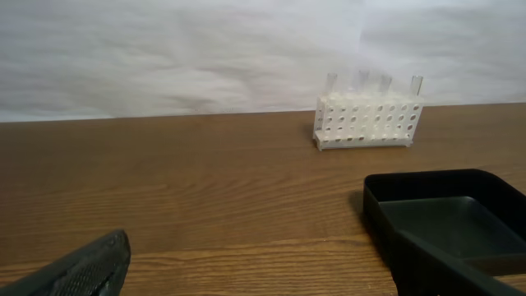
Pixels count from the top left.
Operator: fingertips—the shallow black plastic tray seen at (446, 215) distance?
Robot: 35.4 centimetres.
